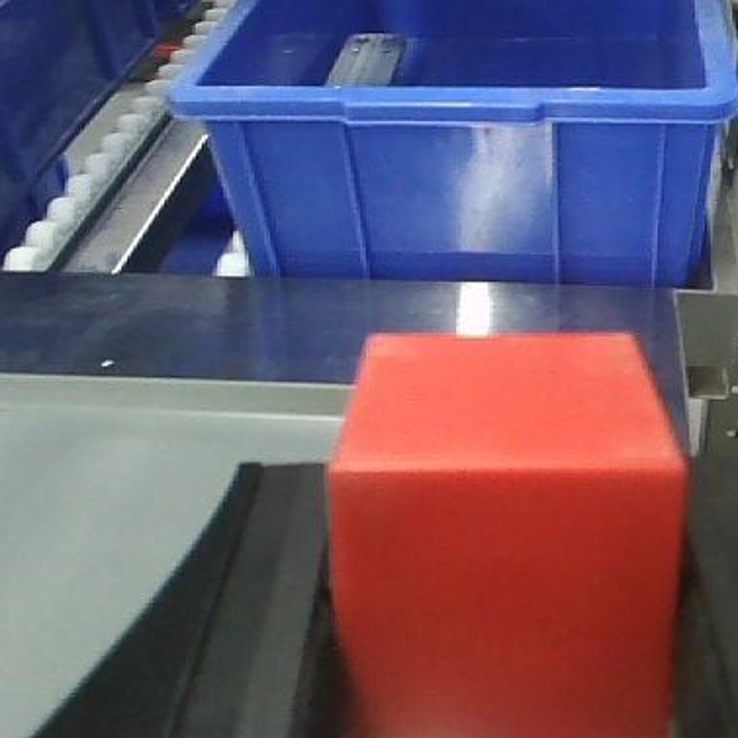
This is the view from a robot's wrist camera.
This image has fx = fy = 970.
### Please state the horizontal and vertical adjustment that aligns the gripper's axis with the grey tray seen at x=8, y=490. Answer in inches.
9.2 inches left and 8.0 inches down.

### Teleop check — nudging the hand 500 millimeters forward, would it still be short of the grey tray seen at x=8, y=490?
No.

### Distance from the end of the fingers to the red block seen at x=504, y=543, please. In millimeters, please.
29 millimeters.

